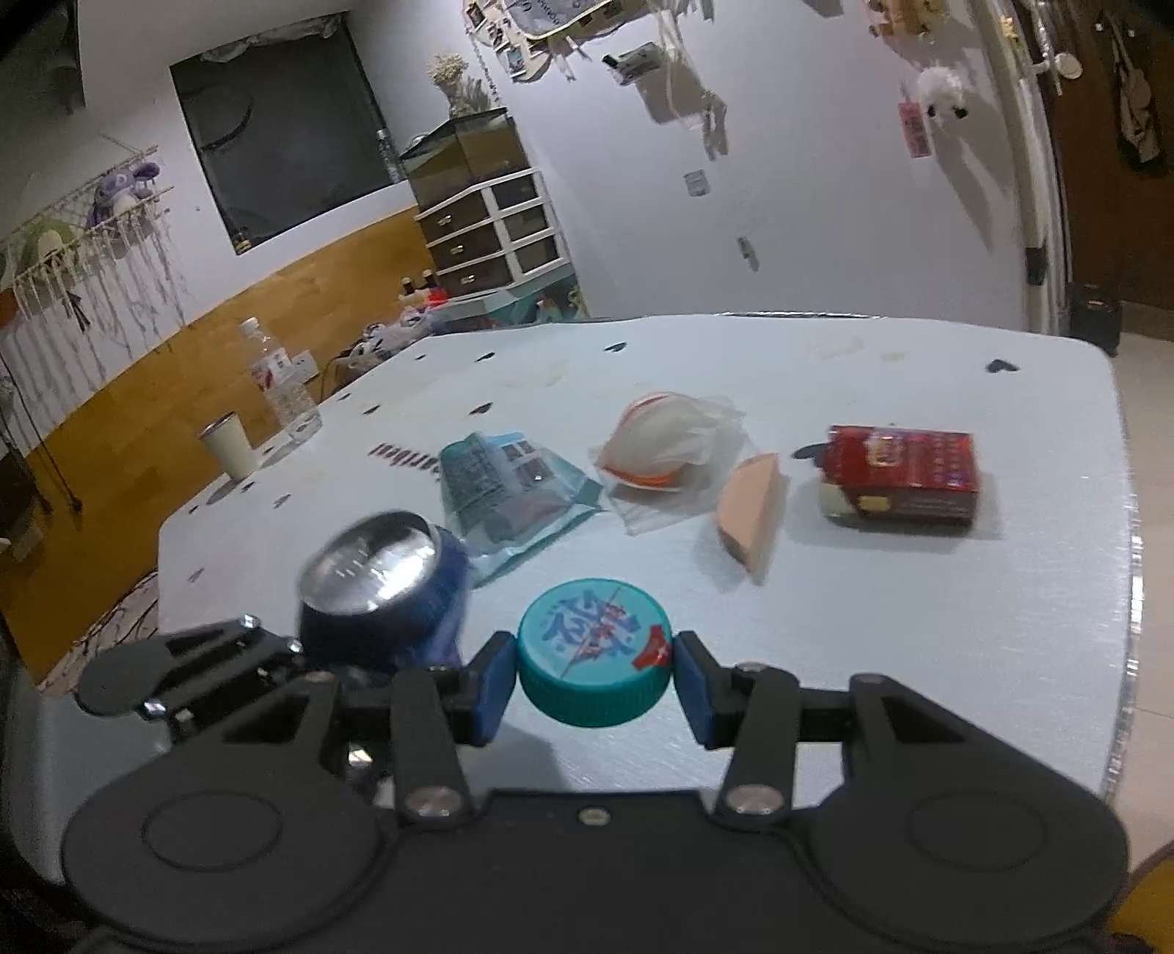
At what distance from the camera does the teal wrapper appear? Answer: Somewhere near 352 millimeters.
how wide would u say the teal bottle cap is Answer: 37 millimeters or so.
how far is the white cup seen at (228, 447) from the teal wrapper seen at (507, 487) in real life Answer: Somewhere around 693 millimeters.
Please identify which of the red box and the teal bottle cap is nearest the camera. Answer: Going with the teal bottle cap.
Need depth of the white cup from the camera. Answer: 753 millimeters or so.
Can you estimate how far the tan wedge seen at (753, 513) is from the red box seen at (907, 472)? Answer: About 87 millimeters apart.
